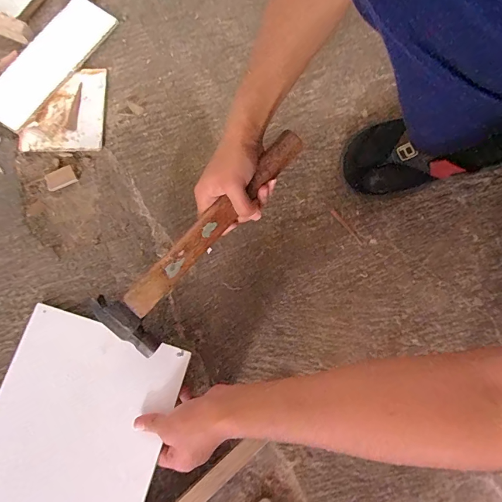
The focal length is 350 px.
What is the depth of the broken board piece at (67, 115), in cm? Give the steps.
Endpoints: (18, 134), (103, 134)
True span ≈ 12.9 cm
Apparent span = 103 - 18 = 85 px
Depth = focal length × true span / apparent span = 350 × 12.9 / 85 = 53.1 cm
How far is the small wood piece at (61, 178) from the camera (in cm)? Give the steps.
Endpoints: (46, 185), (75, 172)
True span ≈ 4.7 cm
Apparent span = √((75 - 46)² + (185 - 172)²) = 32 px
Depth = focal length × true span / apparent span = 350 × 4.7 / 32 = 51.4 cm
